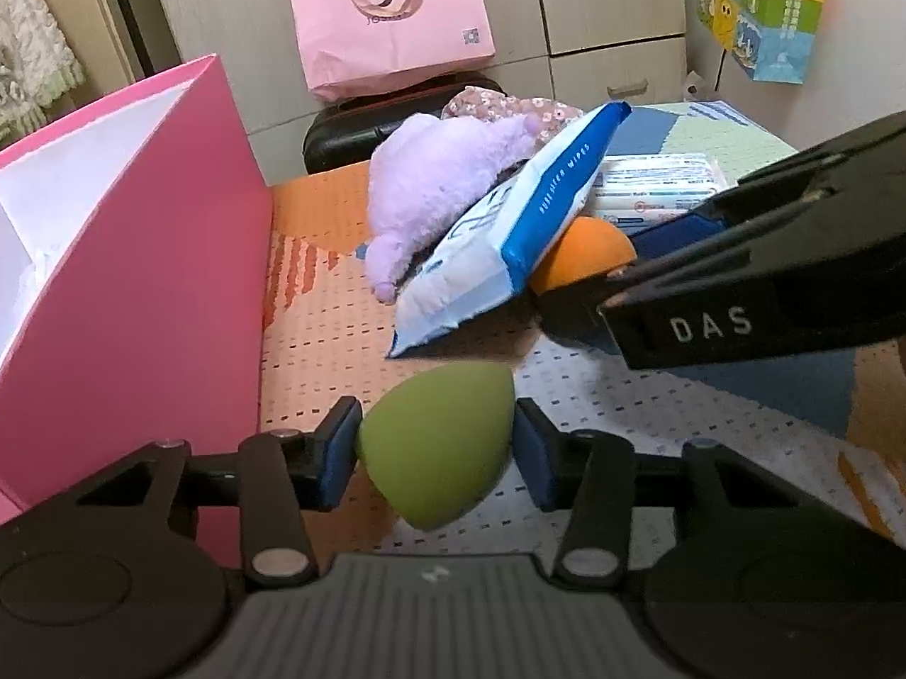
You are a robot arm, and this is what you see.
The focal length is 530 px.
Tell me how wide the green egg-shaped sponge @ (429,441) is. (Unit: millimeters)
44 millimeters.
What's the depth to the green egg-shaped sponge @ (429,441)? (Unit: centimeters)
12.8 centimeters.
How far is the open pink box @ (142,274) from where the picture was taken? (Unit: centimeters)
13.2 centimeters.
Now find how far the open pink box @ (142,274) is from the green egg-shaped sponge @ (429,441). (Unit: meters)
0.090 meters.
